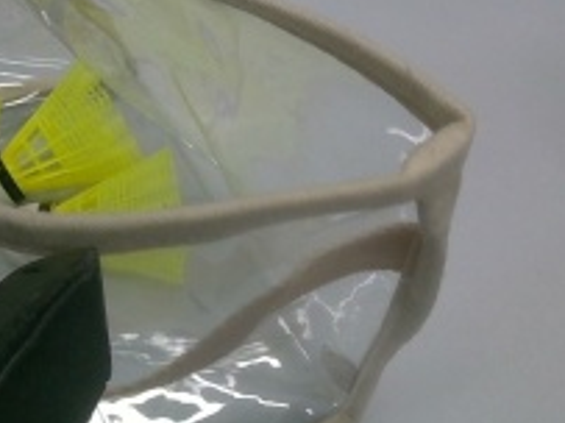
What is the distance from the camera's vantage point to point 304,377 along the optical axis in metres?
0.295

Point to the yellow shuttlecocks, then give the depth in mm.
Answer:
(20, 162), 286 mm

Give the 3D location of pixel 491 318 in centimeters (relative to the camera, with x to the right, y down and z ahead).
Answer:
(12.4, 6.4, 35.1)

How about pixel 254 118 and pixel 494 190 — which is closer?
pixel 254 118

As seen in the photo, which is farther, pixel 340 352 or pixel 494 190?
pixel 494 190

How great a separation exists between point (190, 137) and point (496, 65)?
0.276m

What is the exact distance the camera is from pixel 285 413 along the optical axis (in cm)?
28.0

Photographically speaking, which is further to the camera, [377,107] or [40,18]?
[377,107]

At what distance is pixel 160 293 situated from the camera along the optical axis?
0.956 feet

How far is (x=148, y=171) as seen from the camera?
0.274 m

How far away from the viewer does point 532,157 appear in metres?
0.442

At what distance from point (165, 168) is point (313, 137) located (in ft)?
0.447

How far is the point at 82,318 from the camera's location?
0.078 m

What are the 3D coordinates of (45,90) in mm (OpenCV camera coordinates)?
(-130, -66, 339)

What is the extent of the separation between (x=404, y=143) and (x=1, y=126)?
0.808ft

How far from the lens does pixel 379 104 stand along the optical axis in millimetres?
422

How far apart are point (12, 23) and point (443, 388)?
32.3cm

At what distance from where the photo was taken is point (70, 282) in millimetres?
76
